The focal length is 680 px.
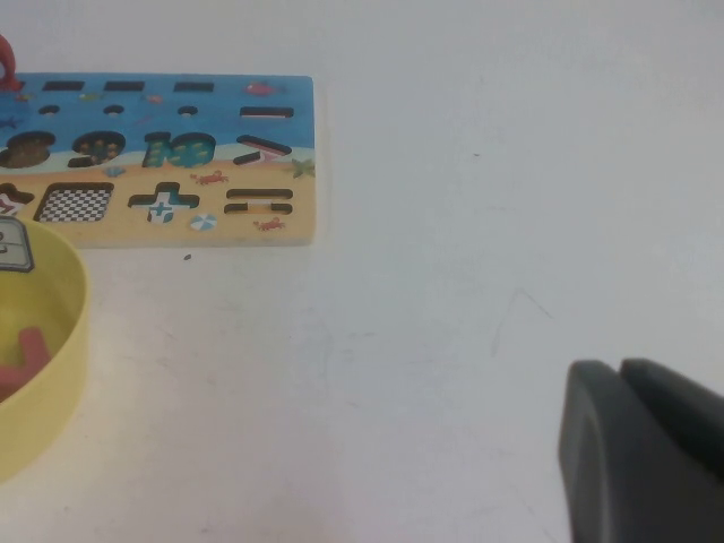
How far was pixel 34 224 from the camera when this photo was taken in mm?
295

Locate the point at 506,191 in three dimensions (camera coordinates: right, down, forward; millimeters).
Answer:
(91, -52, 405)

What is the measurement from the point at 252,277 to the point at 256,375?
64 mm

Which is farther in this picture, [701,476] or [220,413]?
[220,413]

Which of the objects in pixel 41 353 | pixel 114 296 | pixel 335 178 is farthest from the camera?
pixel 335 178

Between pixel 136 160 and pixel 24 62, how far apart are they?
0.594 ft

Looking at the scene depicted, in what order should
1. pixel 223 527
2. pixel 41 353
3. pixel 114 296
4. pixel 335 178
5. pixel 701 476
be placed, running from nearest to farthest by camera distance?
pixel 701 476 < pixel 223 527 < pixel 41 353 < pixel 114 296 < pixel 335 178

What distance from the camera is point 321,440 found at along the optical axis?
0.270 m

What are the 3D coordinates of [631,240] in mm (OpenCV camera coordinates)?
(151, -21, 372)

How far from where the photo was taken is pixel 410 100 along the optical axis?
0.491 metres

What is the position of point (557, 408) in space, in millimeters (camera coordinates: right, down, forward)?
(85, 54, 285)

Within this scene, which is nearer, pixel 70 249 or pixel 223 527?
pixel 223 527

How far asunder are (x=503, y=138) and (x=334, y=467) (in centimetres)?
27.4

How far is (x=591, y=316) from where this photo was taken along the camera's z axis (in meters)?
0.326

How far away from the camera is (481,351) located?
30.8cm

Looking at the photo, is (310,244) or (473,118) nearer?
(310,244)

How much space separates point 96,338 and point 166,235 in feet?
0.252

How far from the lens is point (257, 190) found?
0.397m

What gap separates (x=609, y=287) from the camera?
1.123ft

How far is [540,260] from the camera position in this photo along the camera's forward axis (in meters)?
0.358

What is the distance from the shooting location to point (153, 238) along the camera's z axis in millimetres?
364

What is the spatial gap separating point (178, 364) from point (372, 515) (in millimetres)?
109

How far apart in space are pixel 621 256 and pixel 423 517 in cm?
19.0
